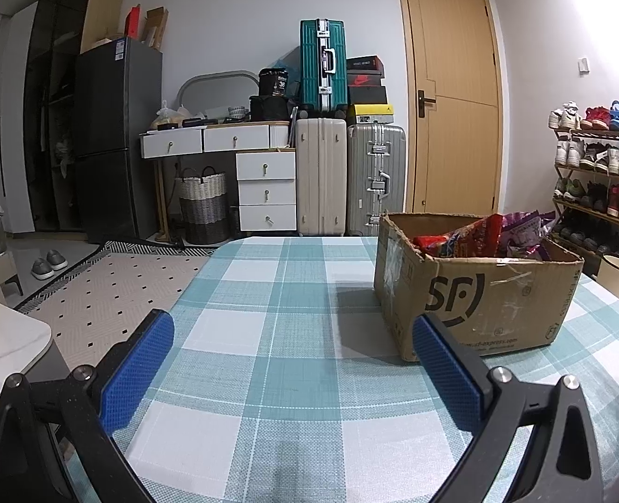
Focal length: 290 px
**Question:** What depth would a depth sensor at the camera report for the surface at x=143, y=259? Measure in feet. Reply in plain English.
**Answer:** 4.9 feet.

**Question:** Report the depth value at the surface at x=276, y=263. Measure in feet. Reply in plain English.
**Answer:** 1.5 feet or so.

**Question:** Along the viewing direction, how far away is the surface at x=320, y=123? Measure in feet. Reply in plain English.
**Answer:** Maybe 4.9 feet.

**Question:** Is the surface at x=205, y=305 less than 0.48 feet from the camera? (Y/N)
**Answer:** N.

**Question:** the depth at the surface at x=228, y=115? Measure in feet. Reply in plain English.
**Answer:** Around 5.6 feet.

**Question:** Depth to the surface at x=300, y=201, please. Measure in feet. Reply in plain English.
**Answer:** Around 5.4 feet.

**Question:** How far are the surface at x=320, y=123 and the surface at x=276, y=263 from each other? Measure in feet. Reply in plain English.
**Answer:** Close to 4.2 feet.

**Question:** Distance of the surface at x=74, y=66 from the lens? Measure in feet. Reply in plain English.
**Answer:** The surface at x=74, y=66 sits about 4.1 feet away.

